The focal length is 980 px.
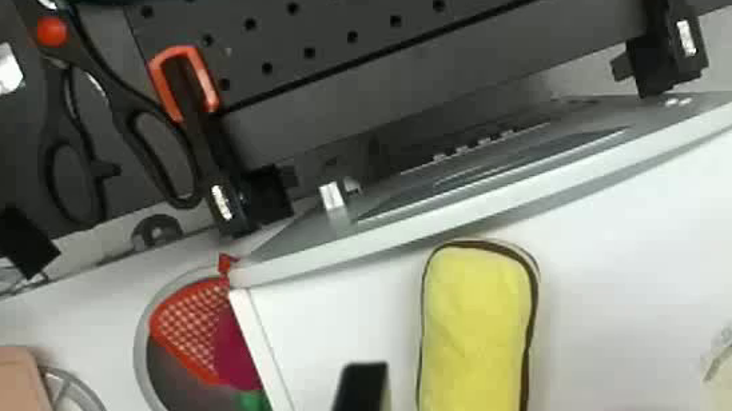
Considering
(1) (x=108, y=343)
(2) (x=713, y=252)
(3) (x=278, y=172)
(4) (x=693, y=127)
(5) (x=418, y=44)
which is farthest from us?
(1) (x=108, y=343)

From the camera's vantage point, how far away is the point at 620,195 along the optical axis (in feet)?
1.43

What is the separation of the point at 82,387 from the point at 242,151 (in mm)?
376

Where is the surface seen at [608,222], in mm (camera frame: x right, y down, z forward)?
(110, 7, 436)

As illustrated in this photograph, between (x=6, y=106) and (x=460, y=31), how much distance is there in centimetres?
25.9

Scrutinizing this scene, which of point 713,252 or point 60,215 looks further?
point 60,215

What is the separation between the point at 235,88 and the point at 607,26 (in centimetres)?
21.1

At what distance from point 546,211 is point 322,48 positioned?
18.1 centimetres

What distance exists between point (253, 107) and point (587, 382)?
9.90 inches

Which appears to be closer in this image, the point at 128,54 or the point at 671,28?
the point at 671,28

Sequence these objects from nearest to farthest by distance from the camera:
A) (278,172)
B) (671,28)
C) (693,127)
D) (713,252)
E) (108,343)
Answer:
1. (693,127)
2. (713,252)
3. (671,28)
4. (278,172)
5. (108,343)

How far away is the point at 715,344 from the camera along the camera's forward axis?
1.431ft

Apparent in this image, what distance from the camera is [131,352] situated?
0.86 meters

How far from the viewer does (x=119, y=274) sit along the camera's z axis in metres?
0.85

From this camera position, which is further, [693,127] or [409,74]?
[409,74]

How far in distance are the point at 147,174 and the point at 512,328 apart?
10.69 inches

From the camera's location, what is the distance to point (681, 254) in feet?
1.42

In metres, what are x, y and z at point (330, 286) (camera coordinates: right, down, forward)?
(-0.016, 0.037, 0.453)

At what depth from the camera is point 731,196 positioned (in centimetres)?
42.8

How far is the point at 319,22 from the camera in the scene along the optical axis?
55.5 cm

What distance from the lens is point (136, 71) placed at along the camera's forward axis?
1.890 feet

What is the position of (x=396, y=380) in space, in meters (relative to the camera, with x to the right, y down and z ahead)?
(0.014, 0.082, 0.454)

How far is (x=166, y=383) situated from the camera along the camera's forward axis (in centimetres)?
86.3
